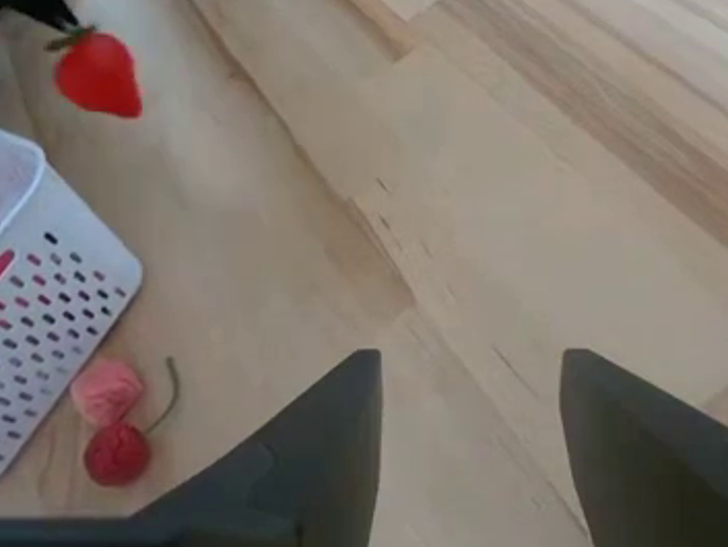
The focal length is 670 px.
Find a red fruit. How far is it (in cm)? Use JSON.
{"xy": [95, 67], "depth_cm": 31.1}
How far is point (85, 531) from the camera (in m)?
0.035
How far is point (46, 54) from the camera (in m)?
0.494
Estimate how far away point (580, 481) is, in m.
0.097
